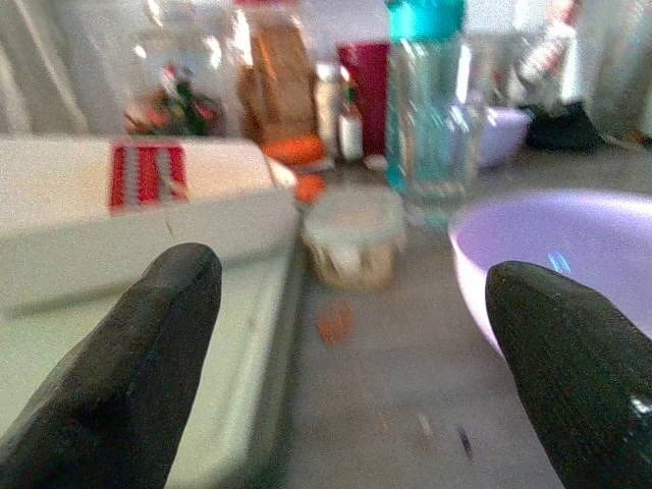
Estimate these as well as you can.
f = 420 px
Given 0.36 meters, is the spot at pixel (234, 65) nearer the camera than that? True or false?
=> False.
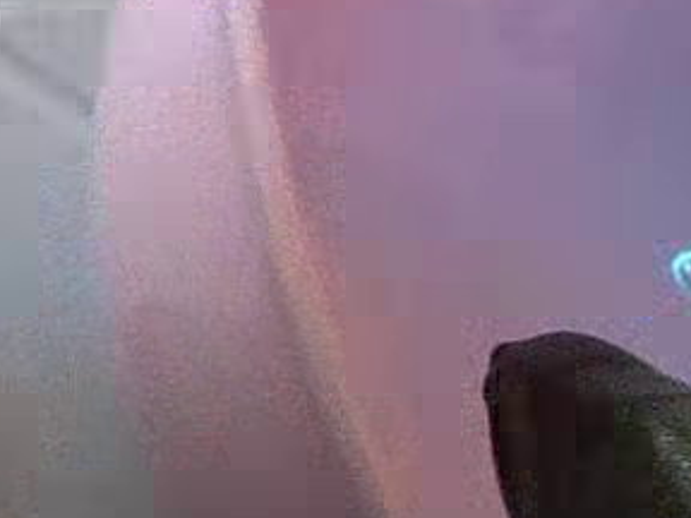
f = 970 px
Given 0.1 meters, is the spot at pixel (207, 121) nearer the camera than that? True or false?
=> True.
